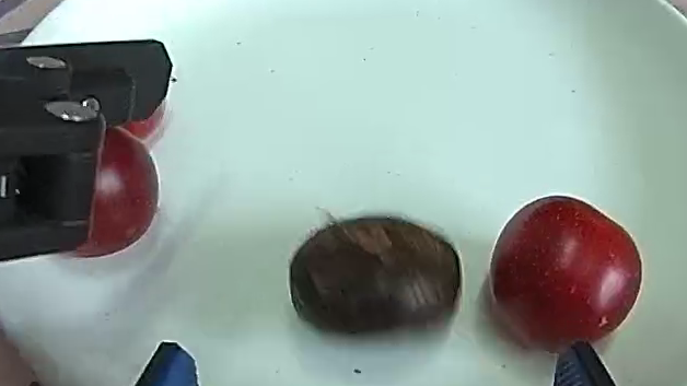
Prompt: Camera-relative depth: does the dark purple wrinkled fruit at <364, 273> move closer or farther to get to the white plate at <443, 71>?
Response: Farther.

Prompt: Is the dark purple wrinkled fruit at <364, 273> narrow enough to fit between the fingers when they open to 1 cm?
Response: No.

Prompt: If the white plate at <443, 71> is your reference, is the dark purple wrinkled fruit at <364, 273> up or down in this image?
Response: Down.

